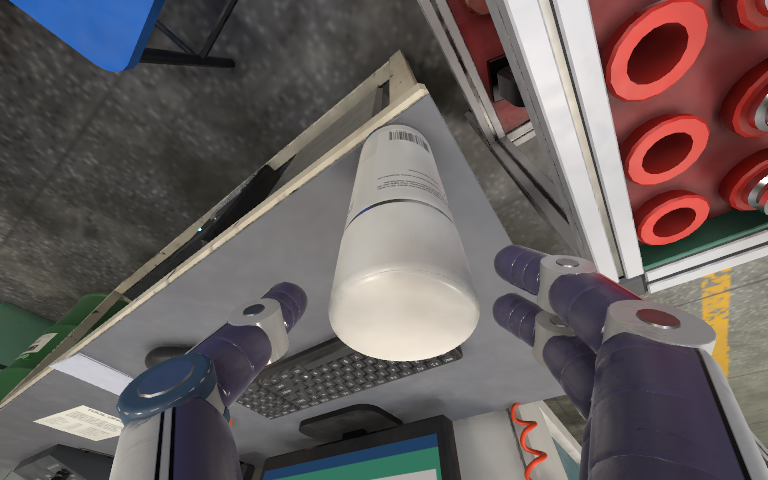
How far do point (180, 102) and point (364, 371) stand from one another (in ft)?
3.284

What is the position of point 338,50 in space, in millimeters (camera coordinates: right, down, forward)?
(-130, -543, 804)

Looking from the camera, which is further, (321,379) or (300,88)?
(300,88)

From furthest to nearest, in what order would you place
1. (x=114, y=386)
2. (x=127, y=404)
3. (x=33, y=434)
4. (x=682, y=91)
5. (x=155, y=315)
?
(x=33, y=434) → (x=114, y=386) → (x=155, y=315) → (x=682, y=91) → (x=127, y=404)

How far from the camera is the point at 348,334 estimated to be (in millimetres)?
121

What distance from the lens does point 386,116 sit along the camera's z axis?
239 mm

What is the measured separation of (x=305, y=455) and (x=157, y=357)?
1.318 ft

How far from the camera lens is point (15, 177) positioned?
1.067 m

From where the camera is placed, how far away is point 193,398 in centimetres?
6.7

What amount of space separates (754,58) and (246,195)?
86.6 centimetres

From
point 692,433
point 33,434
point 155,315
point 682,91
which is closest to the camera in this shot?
point 692,433

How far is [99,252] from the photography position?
129.7 cm

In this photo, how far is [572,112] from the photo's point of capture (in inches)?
8.10

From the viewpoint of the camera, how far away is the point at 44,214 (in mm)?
1170

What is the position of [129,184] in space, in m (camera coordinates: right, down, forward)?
(-0.978, -0.213, 1.078)

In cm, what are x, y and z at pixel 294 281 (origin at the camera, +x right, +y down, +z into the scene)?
(-11.3, 5.3, 35.5)

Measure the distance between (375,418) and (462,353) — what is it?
0.296 metres

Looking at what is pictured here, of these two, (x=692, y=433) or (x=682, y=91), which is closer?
(x=692, y=433)

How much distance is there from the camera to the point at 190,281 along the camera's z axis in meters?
0.358

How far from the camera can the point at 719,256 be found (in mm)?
280

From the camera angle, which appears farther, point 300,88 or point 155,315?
point 300,88

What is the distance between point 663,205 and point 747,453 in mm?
317

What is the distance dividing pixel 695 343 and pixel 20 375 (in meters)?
1.934
